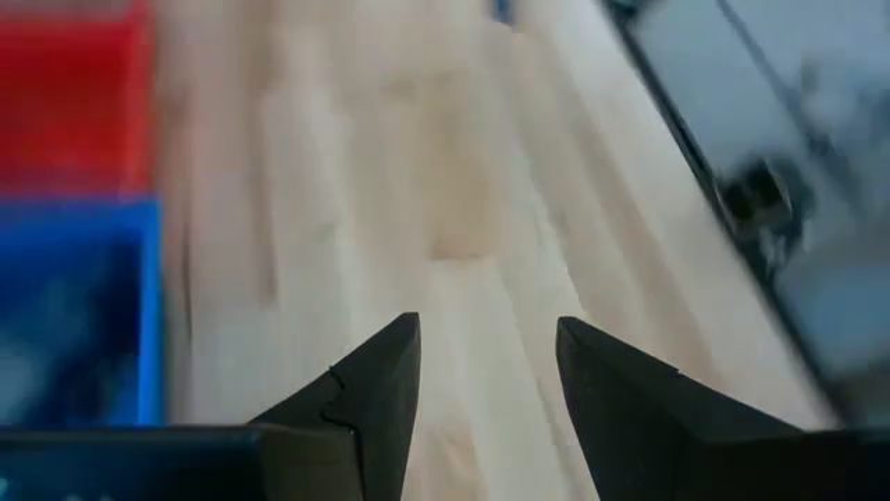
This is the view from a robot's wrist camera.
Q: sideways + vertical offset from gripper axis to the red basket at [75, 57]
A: 8.6 inches to the left, 2.9 inches up.
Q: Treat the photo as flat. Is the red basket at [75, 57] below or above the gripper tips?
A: Above.
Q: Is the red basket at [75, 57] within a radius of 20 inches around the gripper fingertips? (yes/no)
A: Yes.
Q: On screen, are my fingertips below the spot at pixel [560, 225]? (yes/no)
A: Yes.
